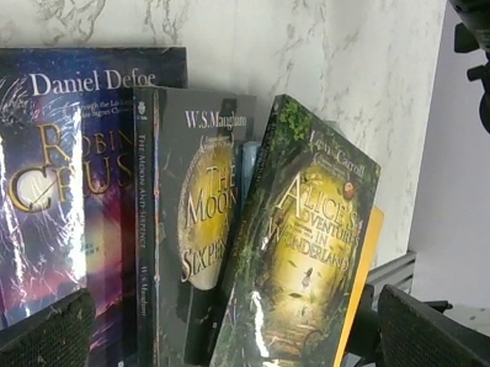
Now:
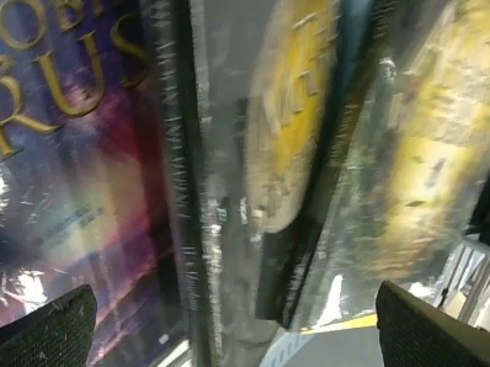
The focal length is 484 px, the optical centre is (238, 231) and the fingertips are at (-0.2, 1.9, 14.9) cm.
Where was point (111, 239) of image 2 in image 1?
[100, 269]
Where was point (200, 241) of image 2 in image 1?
[151, 264]
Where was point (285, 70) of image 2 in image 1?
[201, 189]
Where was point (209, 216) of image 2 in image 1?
[156, 249]
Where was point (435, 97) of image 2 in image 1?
[298, 225]
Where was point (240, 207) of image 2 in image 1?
[175, 255]
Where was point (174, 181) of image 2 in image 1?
[140, 226]
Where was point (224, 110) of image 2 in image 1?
[166, 191]
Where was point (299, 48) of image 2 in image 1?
[209, 181]
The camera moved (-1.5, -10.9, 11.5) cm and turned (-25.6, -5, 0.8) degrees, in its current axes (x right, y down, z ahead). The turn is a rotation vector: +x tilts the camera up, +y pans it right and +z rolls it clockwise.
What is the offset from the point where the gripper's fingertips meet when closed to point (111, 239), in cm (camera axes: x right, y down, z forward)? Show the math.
Match in image 1: (100, 269)
Lens distortion: small
Without the rotation = (100, 269) rotated by (25.6, 5, -0.8) degrees = (137, 47)
Disparity in y = 47 - 239 = -192 px
Pixels from centre = 47 - 231 = -184 px
Depth = (focal length × move down - pixels from centre × move ahead) / disparity = (484 × (-10.9) - (-184) × 11.5) / (-192) = (-5275.6 - (-2116)) / (-192) = -3159.6 / (-192) = 16.5 cm
Right of the camera = (x - centre x) × depth / focal length = (111 - 238) × 16.5 / 484 = -4.3 cm
Down from the camera = (y - centre y) × depth / focal length = (239 - 231) × 16.5 / 484 = 0.3 cm
From the fingertips = (right, down, depth) - fingertips = (-4.3, 0.3, 16.5) - (-0.2, 1.9, 14.9) = (-4.1, -1.6, 1.6) cm
Is that point where the fingertips would close? no
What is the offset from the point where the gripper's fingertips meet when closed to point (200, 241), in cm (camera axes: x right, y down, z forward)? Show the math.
Match in image 1: (151, 264)
Lens distortion: small
Without the rotation = (151, 264) rotated by (25.6, 5, -0.8) degrees = (189, 40)
Disparity in y = 40 - 241 = -201 px
Pixels from centre = 40 - 231 = -191 px
Depth = (focal length × move down - pixels from centre × move ahead) / disparity = (484 × (-10.9) - (-191) × 11.5) / (-201) = (-5275.6 - (-2196.5)) / (-201) = -3079.1 / (-201) = 15.3 cm
Right of the camera = (x - centre x) × depth / focal length = (200 - 238) × 15.3 / 484 = -1.2 cm
Down from the camera = (y - centre y) × depth / focal length = (241 - 231) × 15.3 / 484 = 0.3 cm
From the fingertips = (right, down, depth) - fingertips = (-1.2, 0.3, 15.3) - (-0.2, 1.9, 14.9) = (-1.0, -1.6, 0.4) cm
Is that point where the fingertips would close? maybe
